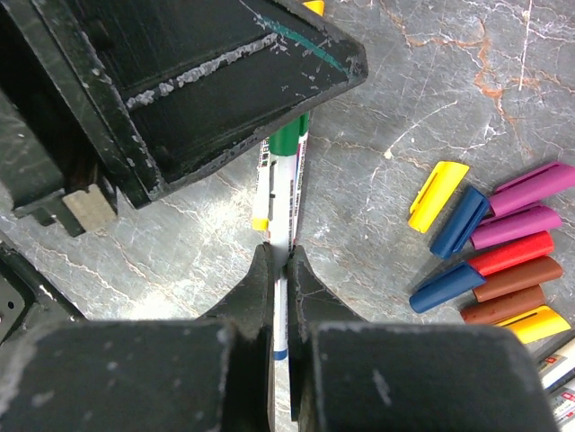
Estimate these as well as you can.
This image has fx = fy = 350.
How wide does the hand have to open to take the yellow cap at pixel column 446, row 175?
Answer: Somewhere near 1.5 cm.
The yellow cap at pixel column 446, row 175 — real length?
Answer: It comes to about 4.0 cm.
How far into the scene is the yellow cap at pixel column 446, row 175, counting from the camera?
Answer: 18.4 cm or so.
